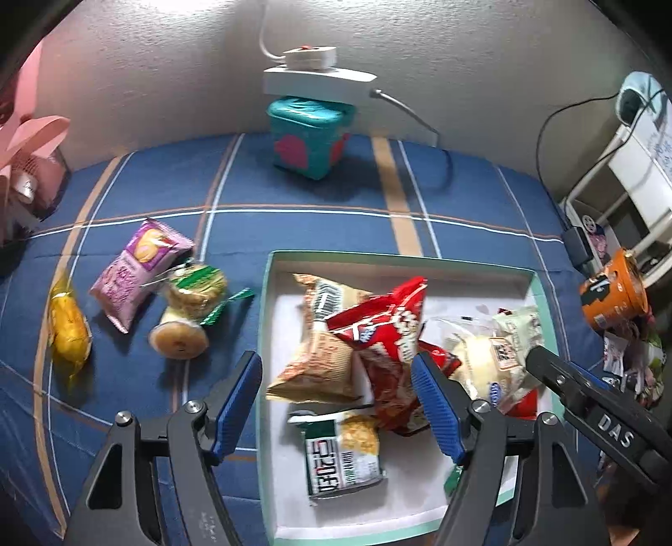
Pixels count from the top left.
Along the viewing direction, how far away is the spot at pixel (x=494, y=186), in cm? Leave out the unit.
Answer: 33.9
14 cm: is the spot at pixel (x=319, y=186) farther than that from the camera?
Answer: yep
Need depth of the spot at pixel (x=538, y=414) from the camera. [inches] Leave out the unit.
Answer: 7.6
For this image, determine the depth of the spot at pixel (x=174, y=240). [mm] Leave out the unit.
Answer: 205
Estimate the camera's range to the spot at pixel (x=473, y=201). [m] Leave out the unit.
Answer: 0.309
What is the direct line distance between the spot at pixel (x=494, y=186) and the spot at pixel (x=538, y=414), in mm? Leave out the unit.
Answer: 341
